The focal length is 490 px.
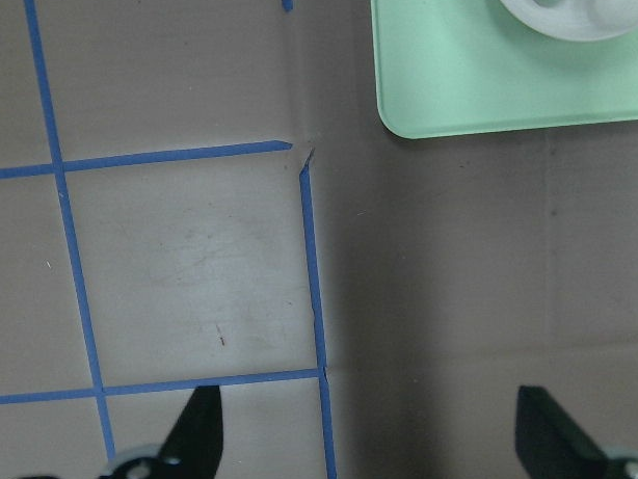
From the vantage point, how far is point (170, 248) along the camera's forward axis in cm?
49.6

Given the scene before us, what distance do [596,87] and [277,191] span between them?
32.5 cm

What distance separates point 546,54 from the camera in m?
0.46

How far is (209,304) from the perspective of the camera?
50.6 centimetres

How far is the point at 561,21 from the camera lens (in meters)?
0.45

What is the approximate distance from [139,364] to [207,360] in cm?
7.2

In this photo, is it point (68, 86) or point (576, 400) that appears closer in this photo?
point (68, 86)

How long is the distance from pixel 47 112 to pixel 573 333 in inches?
22.74

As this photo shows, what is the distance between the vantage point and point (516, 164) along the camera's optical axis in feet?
1.57

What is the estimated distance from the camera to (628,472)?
95 mm

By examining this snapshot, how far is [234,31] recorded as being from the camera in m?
0.46

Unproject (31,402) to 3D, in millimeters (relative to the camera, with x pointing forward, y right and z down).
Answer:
(529, -312, 178)

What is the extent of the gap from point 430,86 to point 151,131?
10.80 inches

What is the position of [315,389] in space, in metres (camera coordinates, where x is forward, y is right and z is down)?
(0.522, -0.004, 0.161)

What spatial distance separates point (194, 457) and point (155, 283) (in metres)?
0.42

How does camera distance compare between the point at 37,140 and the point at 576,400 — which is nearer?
the point at 37,140

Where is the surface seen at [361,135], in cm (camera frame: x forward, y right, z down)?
(47.6, 4.1, -10.2)

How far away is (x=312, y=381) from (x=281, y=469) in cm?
11.0

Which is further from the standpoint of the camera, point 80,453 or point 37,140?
point 80,453

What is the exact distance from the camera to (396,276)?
500mm

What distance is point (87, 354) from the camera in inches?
20.38
